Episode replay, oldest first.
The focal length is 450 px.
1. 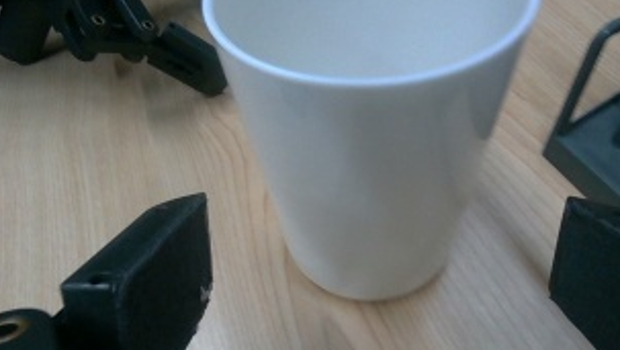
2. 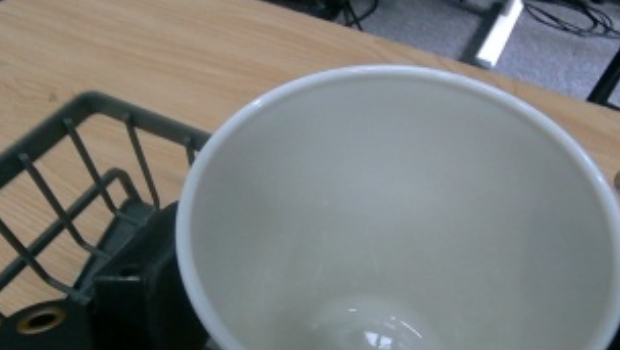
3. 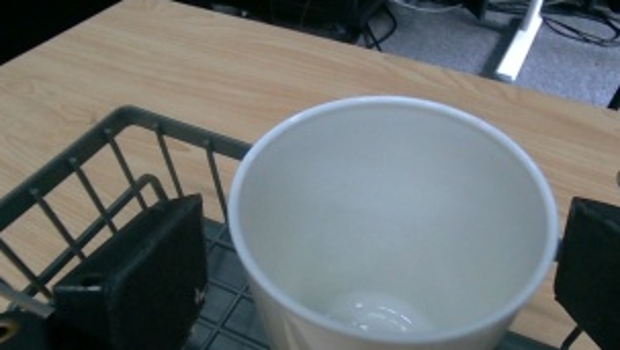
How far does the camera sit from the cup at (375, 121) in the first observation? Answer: Depth: 8.6 cm.
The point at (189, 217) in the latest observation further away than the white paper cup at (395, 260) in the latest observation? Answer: no
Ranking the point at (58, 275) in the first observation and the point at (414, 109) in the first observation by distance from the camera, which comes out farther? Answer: The point at (58, 275) in the first observation is further.
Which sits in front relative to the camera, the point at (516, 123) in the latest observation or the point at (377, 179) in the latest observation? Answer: I'd say the point at (377, 179) in the latest observation.
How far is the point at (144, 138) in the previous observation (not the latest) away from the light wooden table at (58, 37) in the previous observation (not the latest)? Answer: Close to 15.5 cm.
